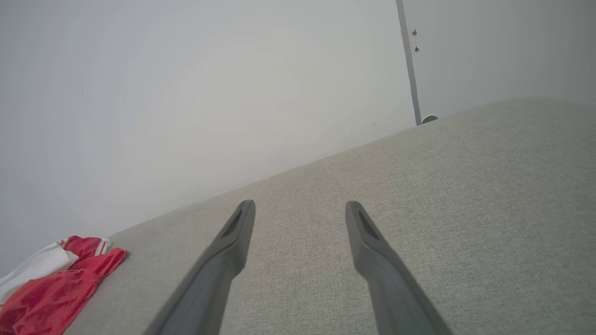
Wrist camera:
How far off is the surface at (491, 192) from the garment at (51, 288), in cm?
About 60.3 cm

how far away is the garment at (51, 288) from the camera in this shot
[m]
About 0.332 m

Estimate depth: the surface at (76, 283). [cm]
About 35.5 cm

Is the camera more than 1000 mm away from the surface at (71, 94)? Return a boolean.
False

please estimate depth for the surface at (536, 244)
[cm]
About 17.2 cm

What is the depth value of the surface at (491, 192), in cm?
About 22.6 cm

